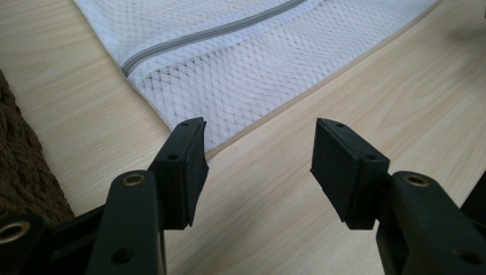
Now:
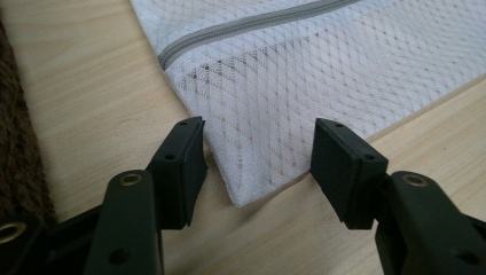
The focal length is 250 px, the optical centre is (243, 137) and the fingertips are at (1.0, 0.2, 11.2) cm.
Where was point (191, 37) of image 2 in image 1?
[145, 51]
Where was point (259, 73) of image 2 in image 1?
[197, 72]
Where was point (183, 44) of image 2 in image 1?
[140, 57]
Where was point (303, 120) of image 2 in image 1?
[233, 102]
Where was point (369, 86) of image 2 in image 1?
[278, 75]
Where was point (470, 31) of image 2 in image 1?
[344, 34]
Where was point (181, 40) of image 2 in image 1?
[138, 54]
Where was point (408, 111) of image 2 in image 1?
[304, 88]
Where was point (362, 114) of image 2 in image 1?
[273, 92]
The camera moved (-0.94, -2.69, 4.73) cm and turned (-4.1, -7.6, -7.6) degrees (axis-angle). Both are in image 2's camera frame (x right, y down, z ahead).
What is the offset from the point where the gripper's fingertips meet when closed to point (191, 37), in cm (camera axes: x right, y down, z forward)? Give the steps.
Same point in image 1: (145, 51)
Lens distortion: small, but there's too little parallax to triangulate reliably
Estimated depth ≈ 13.0 cm
Right of the camera = (x - centre x) × depth / focal length = (191 - 243) × 13.0 / 250 = -2.7 cm
Down from the camera = (y - centre y) × depth / focal length = (37 - 137) × 13.0 / 250 = -5.2 cm
From the fingertips = (right, down, depth) - fingertips = (-2.7, -5.2, 13.0) - (1.0, 0.2, 11.2) = (-3.7, -5.4, 1.8) cm
Would closing now pinch that exact spot? no
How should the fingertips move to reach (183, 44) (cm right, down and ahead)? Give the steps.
Same point in image 1: (140, 57)
Lens distortion: small
Without the rotation = (140, 57) rotated by (4.1, 7.6, 7.6) degrees = (187, 30)
Disparity in y = 30 - 44 = -14 px
Pixels from centre = 30 - 137 = -107 px
Depth = (focal length × move down - pixels from centre × move ahead) / disparity = (250 × (-2.69) - (-107) × 4.73) / (-14) = (-672.5 - (-506.11)) / (-14) = -166.39 / (-14) = 11.9 cm
Right of the camera = (x - centre x) × depth / focal length = (183 - 243) × 11.9 / 250 = -2.9 cm
Down from the camera = (y - centre y) × depth / focal length = (44 - 137) × 11.9 / 250 = -4.4 cm
From the fingertips = (right, down, depth) - fingertips = (-2.9, -4.4, 11.9) - (1.0, 0.2, 11.2) = (-3.9, -4.6, 0.7) cm
Would closing now pinch that exact spot? no
